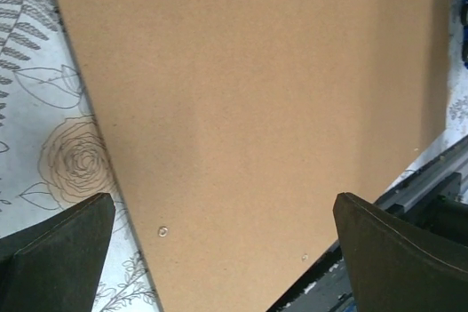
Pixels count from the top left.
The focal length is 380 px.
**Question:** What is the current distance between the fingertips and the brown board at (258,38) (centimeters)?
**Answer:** 10.9

